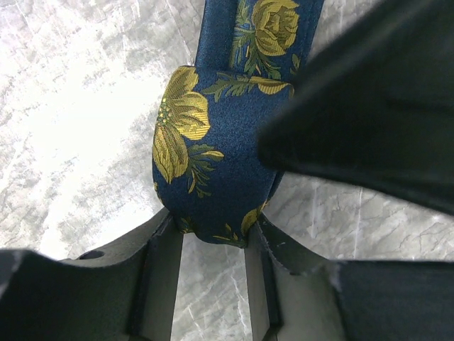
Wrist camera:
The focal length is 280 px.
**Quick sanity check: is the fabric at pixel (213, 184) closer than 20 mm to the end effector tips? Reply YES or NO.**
NO

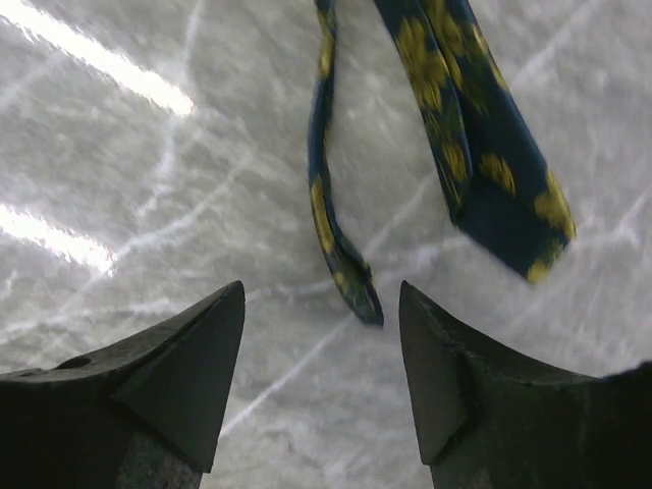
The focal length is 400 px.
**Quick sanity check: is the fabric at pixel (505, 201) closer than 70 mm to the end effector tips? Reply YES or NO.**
NO

